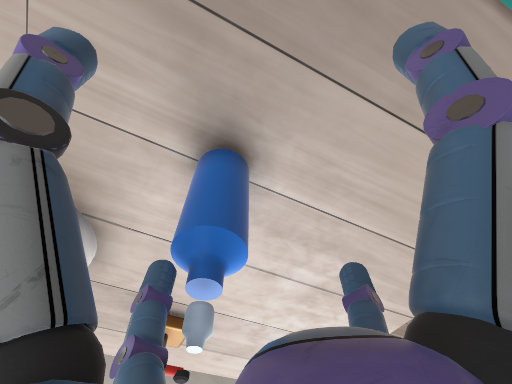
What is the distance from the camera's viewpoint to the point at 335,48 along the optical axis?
0.874 feet

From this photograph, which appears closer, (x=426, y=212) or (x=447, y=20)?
(x=426, y=212)

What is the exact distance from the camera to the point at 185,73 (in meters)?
0.278

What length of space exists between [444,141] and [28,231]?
0.098 metres

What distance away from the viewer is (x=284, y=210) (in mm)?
384

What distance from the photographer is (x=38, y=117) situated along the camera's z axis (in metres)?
0.074

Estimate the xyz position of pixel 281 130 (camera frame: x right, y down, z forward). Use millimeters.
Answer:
(29, -70, 315)

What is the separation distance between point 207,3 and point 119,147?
0.183 metres

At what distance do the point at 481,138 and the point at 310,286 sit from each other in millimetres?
460

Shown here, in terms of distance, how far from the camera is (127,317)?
0.538 meters

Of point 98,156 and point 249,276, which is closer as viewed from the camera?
point 98,156

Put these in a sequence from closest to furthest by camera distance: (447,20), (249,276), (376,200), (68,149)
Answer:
(447,20) < (68,149) < (376,200) < (249,276)

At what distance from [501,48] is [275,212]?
29.4cm

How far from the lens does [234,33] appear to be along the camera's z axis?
0.847 ft

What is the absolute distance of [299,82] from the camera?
28.5cm

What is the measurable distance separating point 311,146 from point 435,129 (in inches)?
9.96

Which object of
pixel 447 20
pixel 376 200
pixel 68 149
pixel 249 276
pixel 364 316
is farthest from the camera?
pixel 249 276

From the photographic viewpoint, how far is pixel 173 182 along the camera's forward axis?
355 millimetres

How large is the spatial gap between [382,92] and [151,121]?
0.251 metres

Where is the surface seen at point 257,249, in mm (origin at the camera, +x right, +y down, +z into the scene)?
(2, 89, 430)

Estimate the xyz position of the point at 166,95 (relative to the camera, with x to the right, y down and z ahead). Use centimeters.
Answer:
(-9.4, -10.1, 29.1)

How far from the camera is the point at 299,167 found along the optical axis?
13.54 inches

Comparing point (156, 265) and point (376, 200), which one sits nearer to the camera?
point (156, 265)
